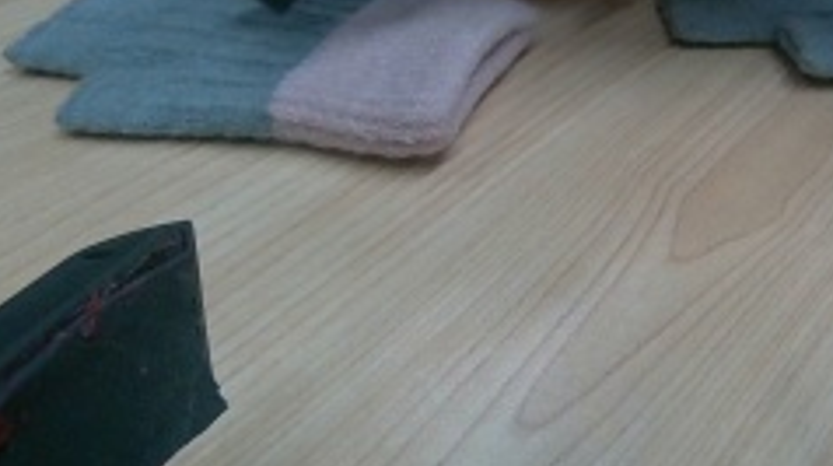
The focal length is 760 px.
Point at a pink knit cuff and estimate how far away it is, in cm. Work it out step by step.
Position in the image: (407, 71)
Endpoints: (285, 73), (502, 73)
Span in the image = 502 - 285 = 217 px
True span ≈ 6.4 cm
Distance = focal length × true span / span in the image = 760 × 6.4 / 217 = 22.4 cm
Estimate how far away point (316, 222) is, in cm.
19.0
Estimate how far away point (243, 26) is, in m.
0.248
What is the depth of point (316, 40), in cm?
23.6
